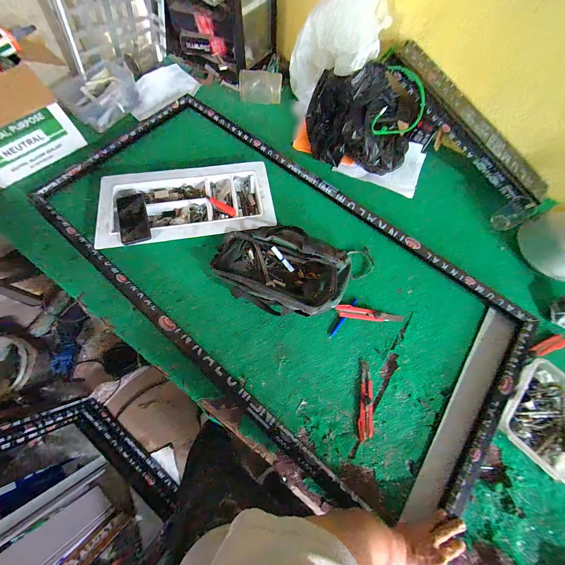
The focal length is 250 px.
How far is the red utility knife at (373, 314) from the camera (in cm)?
68.0
